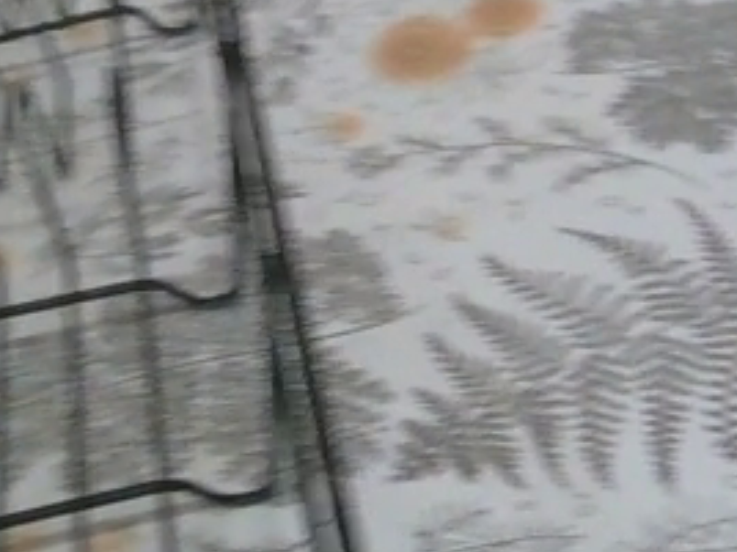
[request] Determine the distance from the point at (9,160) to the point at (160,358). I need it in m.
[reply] About 0.125 metres.
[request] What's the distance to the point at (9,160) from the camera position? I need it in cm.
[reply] About 43.9 centimetres.
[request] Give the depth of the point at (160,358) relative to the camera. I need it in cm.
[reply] About 37.7 centimetres.
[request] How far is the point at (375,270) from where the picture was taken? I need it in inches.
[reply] About 15.3 inches.
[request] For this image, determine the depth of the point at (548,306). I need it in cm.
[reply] About 37.5 centimetres.
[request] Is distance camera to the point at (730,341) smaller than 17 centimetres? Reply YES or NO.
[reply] NO.
